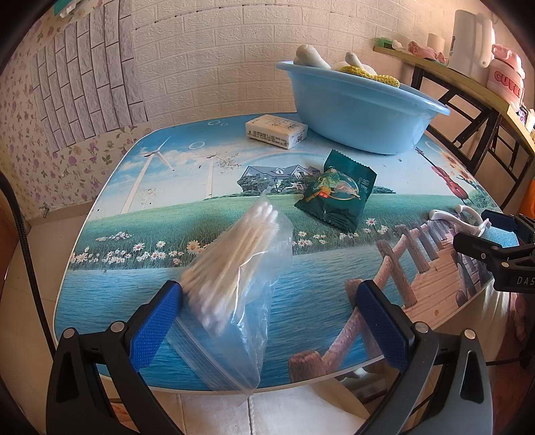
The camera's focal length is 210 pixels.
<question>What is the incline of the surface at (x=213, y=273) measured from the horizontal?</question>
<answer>23°</answer>
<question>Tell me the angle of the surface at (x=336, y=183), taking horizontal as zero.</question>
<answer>11°</answer>
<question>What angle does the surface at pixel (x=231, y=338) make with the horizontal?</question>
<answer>38°</answer>
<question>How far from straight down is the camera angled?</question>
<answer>43°</answer>
